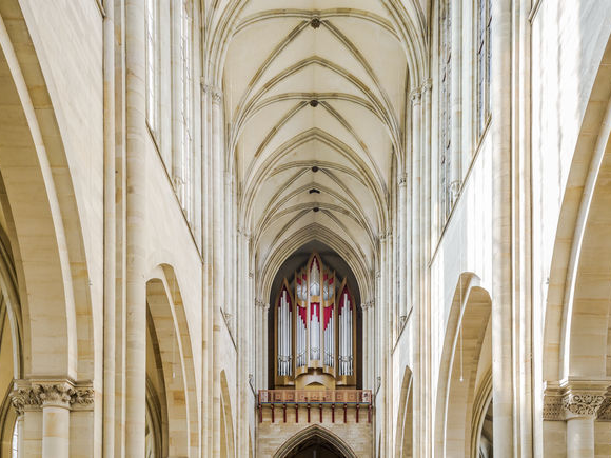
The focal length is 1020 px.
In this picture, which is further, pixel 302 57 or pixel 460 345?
pixel 302 57

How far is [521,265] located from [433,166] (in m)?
9.15

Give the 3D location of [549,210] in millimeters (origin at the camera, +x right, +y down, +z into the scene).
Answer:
(2709, -211, 11353)

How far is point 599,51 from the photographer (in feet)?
30.9

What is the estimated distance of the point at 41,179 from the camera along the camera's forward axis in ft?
32.8

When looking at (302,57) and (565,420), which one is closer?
(565,420)

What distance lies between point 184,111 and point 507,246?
910 centimetres

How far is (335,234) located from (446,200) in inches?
872

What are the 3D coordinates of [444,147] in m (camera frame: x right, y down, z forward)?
(2.78, -1.63, 20.56)

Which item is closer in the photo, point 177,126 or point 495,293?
point 495,293

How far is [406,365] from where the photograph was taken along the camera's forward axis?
88.6ft

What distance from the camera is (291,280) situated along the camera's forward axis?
4526cm

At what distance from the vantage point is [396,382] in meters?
30.1

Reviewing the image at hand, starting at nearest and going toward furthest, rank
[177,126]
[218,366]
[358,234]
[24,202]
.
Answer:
1. [24,202]
2. [177,126]
3. [218,366]
4. [358,234]

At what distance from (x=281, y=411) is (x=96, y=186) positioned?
28.7 meters

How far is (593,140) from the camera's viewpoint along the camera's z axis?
10.2 metres

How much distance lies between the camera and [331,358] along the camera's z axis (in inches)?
1726

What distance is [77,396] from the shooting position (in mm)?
10934

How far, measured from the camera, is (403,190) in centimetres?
2785

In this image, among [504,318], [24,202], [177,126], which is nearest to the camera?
[24,202]

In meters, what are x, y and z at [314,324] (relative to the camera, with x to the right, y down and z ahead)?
(0.39, 4.15, 44.34)

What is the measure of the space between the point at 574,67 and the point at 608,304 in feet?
8.36

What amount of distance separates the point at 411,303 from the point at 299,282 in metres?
19.7
